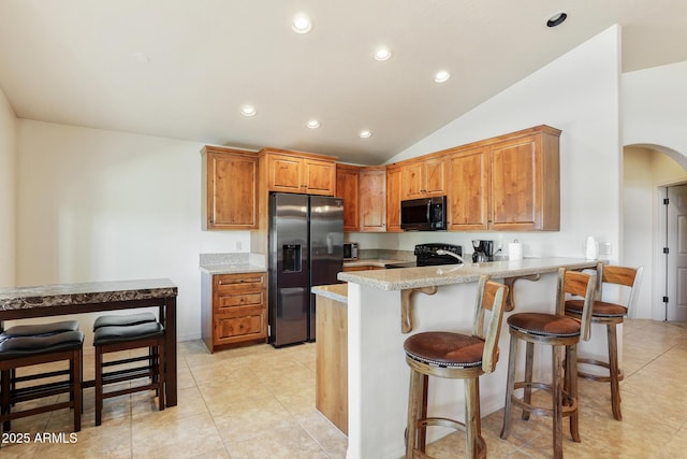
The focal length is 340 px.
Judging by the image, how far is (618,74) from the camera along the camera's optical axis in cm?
302

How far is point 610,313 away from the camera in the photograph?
2.49 metres

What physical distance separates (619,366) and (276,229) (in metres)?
3.71

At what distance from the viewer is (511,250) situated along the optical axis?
3.38 meters

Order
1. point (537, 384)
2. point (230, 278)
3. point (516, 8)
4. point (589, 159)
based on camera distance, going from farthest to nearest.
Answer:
point (230, 278) → point (589, 159) → point (516, 8) → point (537, 384)

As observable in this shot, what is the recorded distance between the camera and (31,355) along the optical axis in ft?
7.09

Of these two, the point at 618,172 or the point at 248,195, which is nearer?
the point at 618,172

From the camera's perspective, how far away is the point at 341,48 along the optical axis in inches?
115

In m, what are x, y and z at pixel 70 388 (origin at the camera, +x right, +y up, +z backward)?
(-1.89, -1.10, -2.34)

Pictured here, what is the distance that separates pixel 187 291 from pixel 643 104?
19.5 feet

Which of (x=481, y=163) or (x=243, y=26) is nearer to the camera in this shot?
(x=243, y=26)

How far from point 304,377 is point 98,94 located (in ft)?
10.7

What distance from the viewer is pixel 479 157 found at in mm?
3771

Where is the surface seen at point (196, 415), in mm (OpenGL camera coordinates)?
(-1081, -1370, -2500)

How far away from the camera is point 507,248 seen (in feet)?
12.8

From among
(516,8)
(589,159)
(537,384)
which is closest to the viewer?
(537,384)

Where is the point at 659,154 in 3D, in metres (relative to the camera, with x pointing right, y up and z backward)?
(4.72, 1.12, -5.07)

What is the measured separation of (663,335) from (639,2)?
3962 mm

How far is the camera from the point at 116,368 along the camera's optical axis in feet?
10.9

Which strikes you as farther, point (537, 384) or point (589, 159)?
point (589, 159)

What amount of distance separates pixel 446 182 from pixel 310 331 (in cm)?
250

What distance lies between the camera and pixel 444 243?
4.70 m

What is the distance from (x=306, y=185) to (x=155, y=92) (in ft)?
6.23
